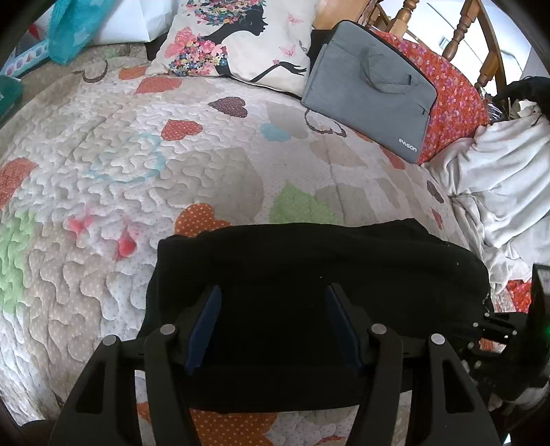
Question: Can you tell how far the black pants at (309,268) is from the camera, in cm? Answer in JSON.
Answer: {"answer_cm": 14.6}

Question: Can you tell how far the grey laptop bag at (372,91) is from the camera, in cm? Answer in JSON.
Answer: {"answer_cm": 41.5}

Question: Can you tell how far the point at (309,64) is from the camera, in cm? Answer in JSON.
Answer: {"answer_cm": 39.1}

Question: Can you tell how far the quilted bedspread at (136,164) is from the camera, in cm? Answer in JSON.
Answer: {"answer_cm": 18.5}

